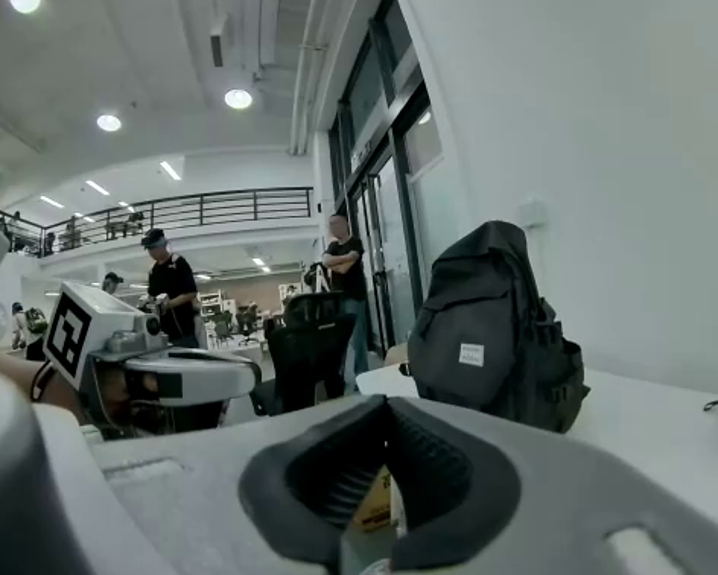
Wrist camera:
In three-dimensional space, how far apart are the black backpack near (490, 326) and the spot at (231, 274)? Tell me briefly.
Just about 8.20 m.
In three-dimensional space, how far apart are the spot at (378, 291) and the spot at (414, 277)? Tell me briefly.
Just about 0.87 m.
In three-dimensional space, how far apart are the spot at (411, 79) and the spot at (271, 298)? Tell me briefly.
Just about 7.17 m.
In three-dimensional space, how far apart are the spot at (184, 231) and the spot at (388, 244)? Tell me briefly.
Just about 5.01 m.
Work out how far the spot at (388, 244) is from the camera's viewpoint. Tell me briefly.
2.60 m from the camera.
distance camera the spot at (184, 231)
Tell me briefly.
I'd estimate 4.72 m.
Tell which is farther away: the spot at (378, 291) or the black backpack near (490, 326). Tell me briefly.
It would be the spot at (378, 291).
